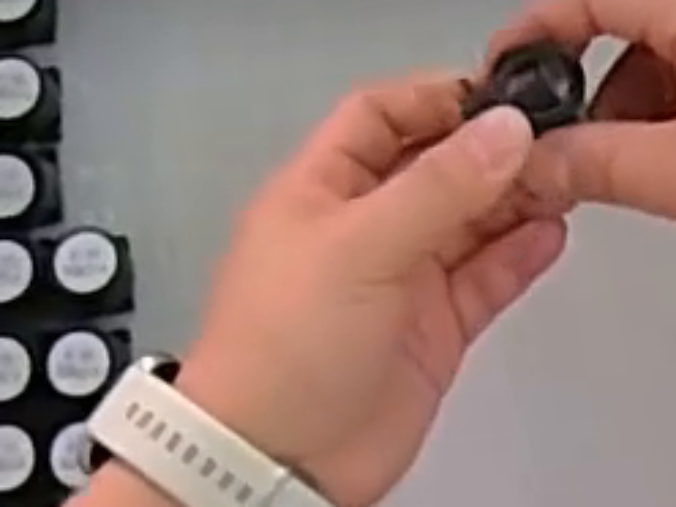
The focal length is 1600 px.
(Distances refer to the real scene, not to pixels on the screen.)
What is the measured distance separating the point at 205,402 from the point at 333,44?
22.0 centimetres

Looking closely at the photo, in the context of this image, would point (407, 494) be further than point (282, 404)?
Yes

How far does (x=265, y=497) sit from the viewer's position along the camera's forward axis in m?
0.37

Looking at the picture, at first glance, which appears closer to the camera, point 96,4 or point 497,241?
point 497,241

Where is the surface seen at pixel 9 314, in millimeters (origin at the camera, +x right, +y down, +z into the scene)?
(-107, 20, 532)

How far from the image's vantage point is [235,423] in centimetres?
37.3

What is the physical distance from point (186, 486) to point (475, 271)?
102 mm

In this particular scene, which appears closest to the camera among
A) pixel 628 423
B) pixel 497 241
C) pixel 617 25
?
pixel 617 25

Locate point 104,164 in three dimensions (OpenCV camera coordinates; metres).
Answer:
(-0.080, -0.031, 0.558)

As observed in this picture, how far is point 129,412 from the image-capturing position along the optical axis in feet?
1.24

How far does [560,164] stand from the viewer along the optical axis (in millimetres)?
387

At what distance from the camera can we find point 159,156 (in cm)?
55.7

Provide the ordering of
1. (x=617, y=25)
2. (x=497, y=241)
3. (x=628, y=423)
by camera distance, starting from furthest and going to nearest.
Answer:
1. (x=628, y=423)
2. (x=497, y=241)
3. (x=617, y=25)

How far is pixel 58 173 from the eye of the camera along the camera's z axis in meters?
0.56

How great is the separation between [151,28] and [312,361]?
0.718 feet

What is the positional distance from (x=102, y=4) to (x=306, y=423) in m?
0.24

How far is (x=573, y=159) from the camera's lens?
1.259ft

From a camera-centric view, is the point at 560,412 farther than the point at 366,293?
Yes

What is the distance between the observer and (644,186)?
0.37m

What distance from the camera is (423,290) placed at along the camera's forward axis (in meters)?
0.42

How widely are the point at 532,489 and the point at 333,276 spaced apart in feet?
0.60

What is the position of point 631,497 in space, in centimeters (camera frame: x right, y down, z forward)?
(9.7, 8.1, 52.6)

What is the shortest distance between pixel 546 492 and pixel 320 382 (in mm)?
177
